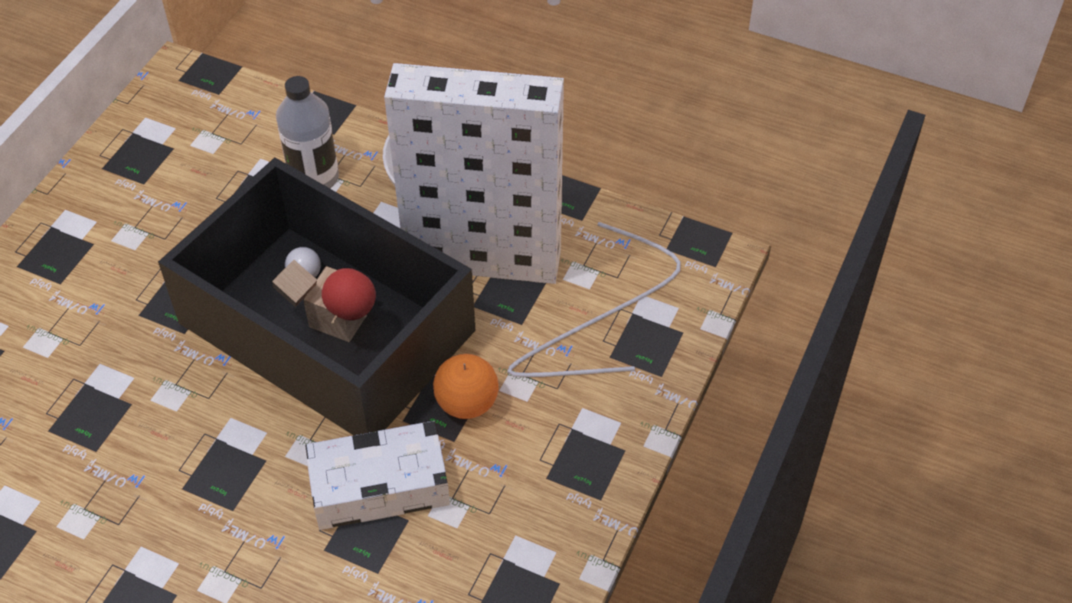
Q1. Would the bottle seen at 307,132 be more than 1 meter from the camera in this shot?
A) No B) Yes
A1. B

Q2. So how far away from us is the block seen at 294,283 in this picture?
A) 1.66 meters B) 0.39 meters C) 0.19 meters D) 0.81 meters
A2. A

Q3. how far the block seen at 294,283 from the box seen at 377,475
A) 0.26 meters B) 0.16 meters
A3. A

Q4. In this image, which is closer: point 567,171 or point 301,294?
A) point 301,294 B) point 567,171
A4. A

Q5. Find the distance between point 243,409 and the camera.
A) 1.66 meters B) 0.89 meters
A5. A

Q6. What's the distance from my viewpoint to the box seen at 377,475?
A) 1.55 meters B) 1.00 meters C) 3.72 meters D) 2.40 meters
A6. A

